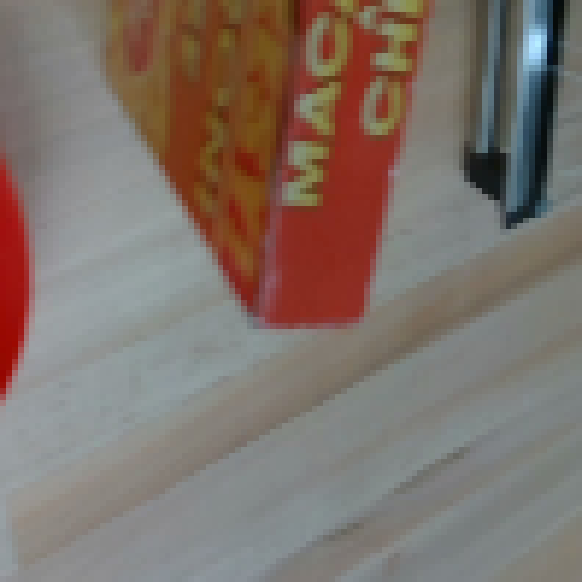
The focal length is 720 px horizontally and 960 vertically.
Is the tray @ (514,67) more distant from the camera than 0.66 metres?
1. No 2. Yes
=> 1
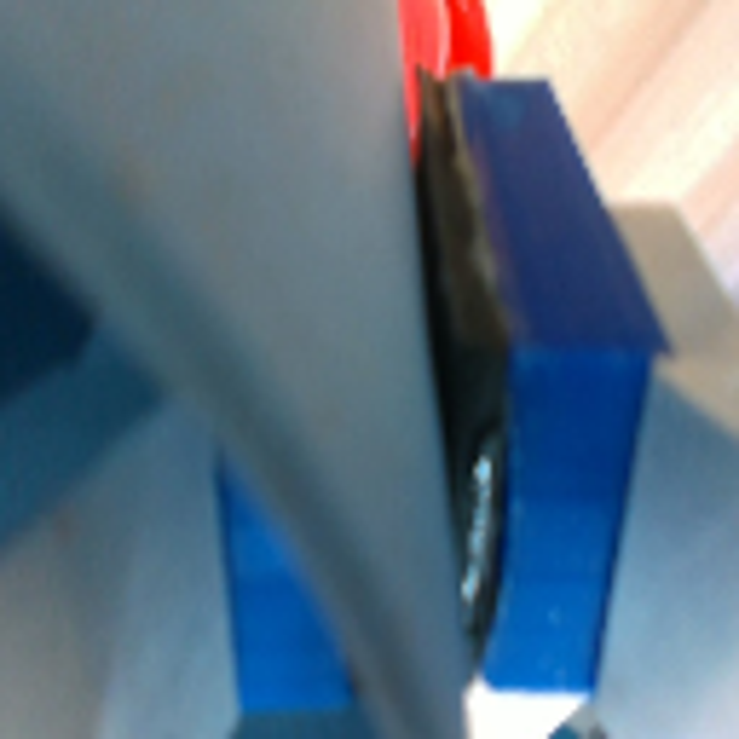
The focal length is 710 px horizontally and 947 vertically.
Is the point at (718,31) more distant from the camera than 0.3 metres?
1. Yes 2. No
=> 1
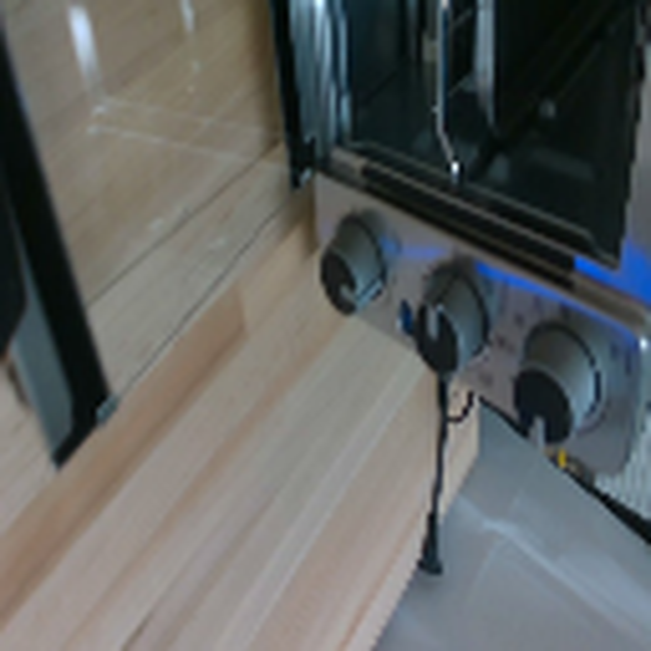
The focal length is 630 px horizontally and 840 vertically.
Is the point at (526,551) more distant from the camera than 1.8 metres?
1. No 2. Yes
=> 1
